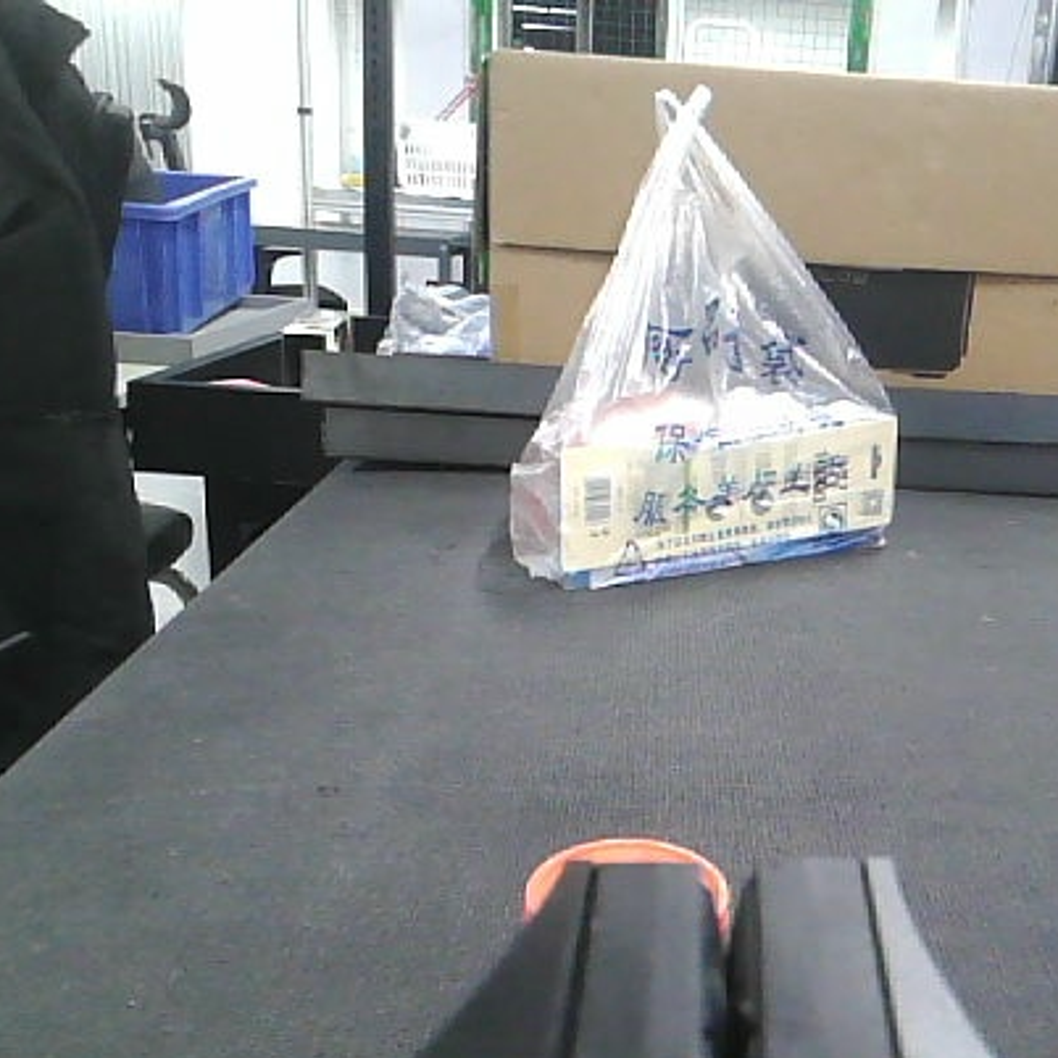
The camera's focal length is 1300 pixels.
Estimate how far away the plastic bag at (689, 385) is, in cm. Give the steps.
Physical span ≈ 23.7 cm
Endpoints: (654, 156), (718, 569)
Span in pixels = √((718 − 654)² + (569 − 156)²) = 418 px
Depth = focal length × physical span / span in pixels = 1300 × 23.7 / 418 = 73.7 cm
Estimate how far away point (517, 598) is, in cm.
68.2
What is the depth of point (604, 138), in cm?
86.9
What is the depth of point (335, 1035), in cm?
35.0
